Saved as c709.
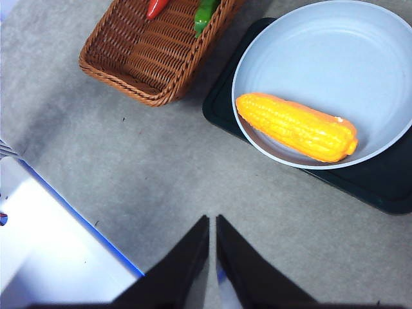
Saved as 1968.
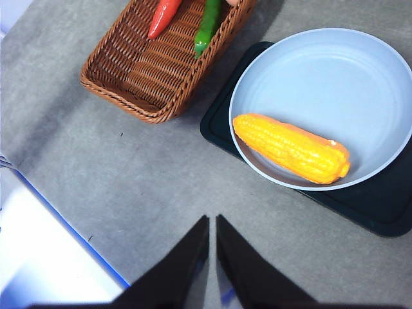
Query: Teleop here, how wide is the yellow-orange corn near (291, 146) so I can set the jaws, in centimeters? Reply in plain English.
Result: Around 4.6 cm across.
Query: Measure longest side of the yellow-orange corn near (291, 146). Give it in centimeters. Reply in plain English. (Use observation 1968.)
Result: I make the yellow-orange corn near (291, 146) about 13.3 cm.
